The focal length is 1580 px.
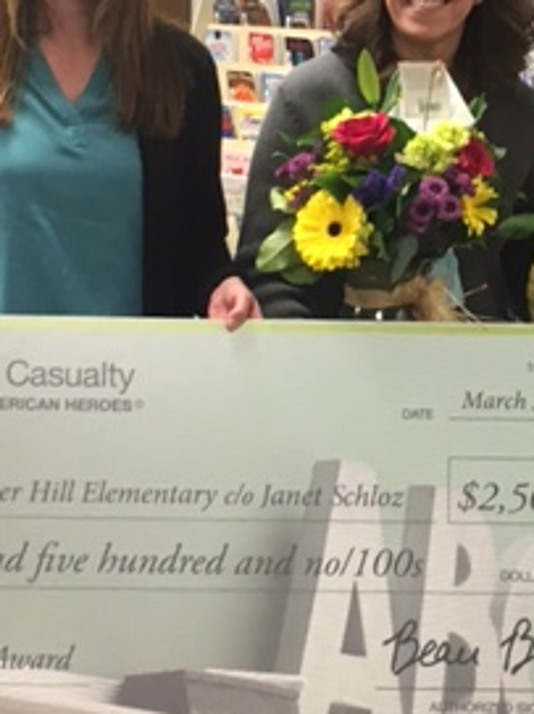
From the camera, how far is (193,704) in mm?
1865

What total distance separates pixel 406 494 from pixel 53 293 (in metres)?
0.52

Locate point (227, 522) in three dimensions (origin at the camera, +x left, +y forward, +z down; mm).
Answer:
(46, 1874, 194)

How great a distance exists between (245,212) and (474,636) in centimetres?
63

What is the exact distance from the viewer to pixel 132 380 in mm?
1887

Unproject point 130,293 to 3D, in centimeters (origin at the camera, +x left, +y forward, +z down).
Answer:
(17, 203, -8)

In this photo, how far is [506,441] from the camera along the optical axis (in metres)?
1.85

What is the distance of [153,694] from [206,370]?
380mm

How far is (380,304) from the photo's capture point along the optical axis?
75.8 inches

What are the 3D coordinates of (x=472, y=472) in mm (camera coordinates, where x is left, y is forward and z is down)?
(-242, 1857, 136)

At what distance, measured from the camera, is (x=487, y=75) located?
2.08 metres

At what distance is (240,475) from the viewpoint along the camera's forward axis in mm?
1873

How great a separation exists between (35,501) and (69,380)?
0.48 ft

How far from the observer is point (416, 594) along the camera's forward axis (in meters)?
1.86

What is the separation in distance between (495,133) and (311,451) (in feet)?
1.67

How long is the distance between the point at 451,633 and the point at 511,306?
1.57 ft

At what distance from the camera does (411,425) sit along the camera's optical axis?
1.86 m

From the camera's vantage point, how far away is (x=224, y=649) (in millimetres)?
1874
